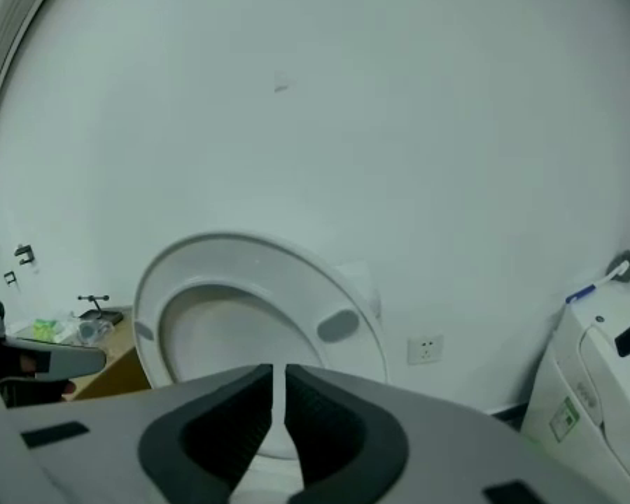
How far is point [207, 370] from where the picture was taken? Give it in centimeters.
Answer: It's roughly 23.2 cm from the lens.
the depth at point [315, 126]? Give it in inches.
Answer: Around 13.9 in.
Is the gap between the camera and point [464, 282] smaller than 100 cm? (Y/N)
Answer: Y
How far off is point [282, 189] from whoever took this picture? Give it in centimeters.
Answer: It's about 38.8 cm away.
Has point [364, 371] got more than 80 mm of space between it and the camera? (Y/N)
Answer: Y
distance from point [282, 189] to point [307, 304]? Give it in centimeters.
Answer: approx 26.1 cm
